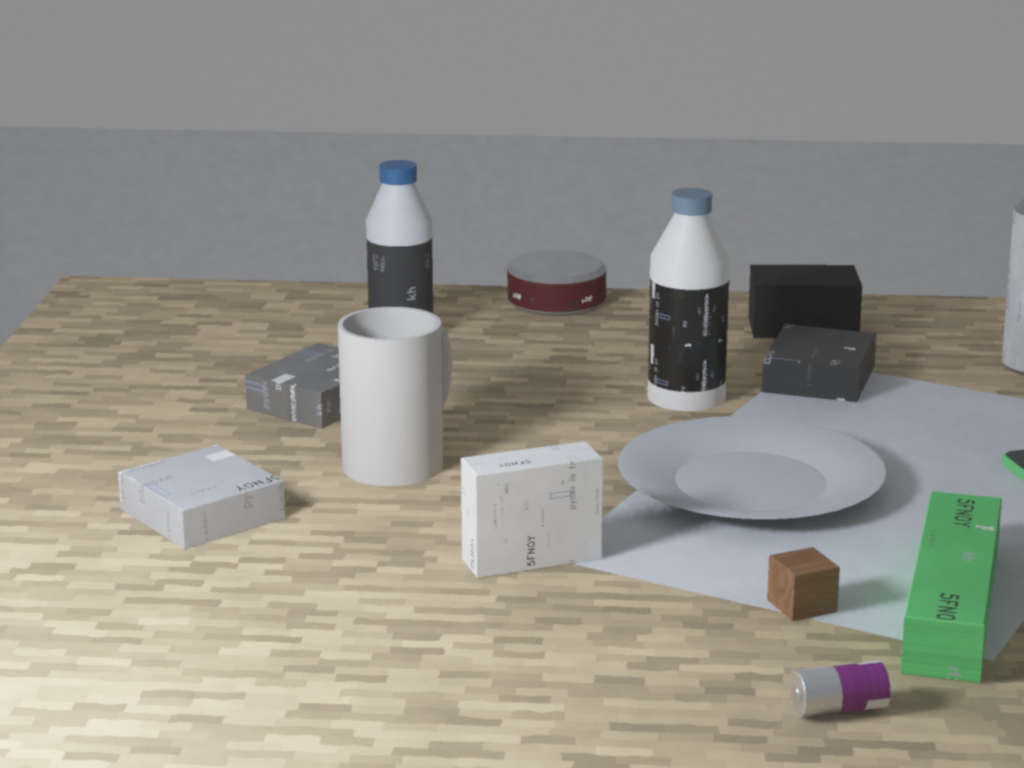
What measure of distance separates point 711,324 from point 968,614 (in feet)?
1.433

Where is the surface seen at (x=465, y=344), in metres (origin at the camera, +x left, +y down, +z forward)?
(0.038, -0.032, 1.806)

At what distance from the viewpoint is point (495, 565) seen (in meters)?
1.394

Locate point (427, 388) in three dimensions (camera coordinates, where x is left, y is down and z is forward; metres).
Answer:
(0.058, 0.003, 1.519)

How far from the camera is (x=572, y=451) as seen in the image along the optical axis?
4.602ft

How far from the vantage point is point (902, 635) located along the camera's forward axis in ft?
4.325

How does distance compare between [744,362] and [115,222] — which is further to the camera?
[115,222]

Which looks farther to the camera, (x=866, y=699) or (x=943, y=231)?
(x=943, y=231)

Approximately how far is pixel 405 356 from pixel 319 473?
11.5 cm

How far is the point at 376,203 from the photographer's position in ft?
5.798

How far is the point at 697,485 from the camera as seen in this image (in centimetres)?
152.1

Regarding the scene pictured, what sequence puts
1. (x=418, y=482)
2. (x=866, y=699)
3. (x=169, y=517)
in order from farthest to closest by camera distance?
(x=418, y=482)
(x=169, y=517)
(x=866, y=699)

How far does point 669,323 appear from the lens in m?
1.645

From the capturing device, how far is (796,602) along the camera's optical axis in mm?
1331

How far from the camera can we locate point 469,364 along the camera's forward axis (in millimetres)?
1761

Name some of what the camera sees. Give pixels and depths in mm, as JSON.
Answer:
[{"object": "bottle", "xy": [399, 241], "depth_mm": 1760}, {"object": "block", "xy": [803, 583], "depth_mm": 1329}]

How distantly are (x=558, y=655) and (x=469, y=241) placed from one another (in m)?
3.929

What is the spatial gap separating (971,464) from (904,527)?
12.6 centimetres
